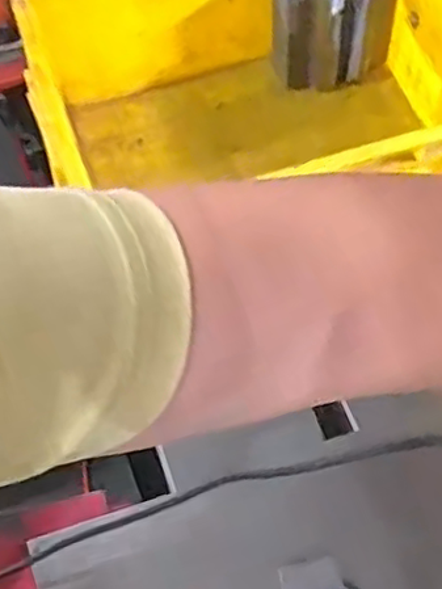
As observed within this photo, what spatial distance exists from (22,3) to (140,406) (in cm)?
57.4

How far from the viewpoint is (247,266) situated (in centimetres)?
24.6

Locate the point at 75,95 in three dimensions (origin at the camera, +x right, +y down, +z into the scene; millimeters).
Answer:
(-146, -198, 795)

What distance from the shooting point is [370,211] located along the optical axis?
9.89 inches

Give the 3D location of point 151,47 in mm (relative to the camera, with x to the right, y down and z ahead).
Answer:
(-66, -231, 753)

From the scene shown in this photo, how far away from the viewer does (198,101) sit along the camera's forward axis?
79.6 cm

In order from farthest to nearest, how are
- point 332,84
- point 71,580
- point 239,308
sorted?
point 332,84 → point 71,580 → point 239,308

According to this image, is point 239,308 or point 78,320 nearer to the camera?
point 78,320

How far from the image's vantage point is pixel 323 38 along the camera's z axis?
69.2cm

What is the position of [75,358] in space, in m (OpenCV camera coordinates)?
(-0.041, 0.018, 0.217)

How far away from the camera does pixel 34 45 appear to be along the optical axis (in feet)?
2.466

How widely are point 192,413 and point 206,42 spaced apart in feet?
1.841

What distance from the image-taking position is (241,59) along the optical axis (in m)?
0.765

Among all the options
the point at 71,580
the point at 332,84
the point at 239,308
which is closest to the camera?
the point at 239,308

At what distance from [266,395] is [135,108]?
0.590 meters

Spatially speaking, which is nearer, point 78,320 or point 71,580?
point 78,320

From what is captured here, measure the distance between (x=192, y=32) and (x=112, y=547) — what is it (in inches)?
18.62

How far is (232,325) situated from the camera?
0.250 m

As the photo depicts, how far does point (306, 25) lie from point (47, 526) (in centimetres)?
46.3

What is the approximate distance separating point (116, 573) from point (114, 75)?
481mm

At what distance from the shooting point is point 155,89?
2.586 ft

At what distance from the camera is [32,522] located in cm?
54.2
